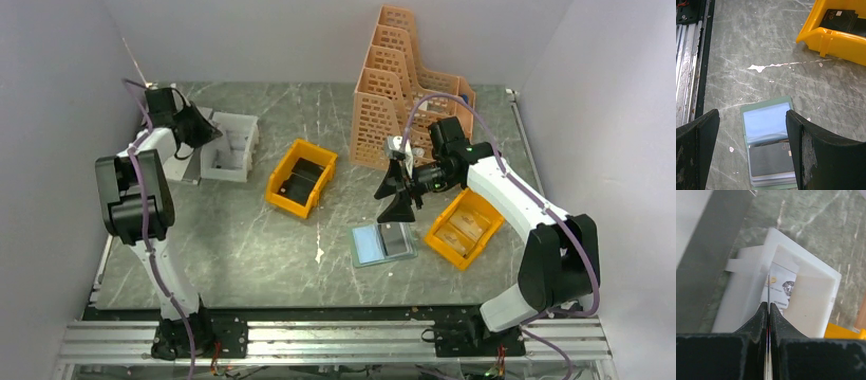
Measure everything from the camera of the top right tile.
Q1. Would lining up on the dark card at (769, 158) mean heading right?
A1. yes

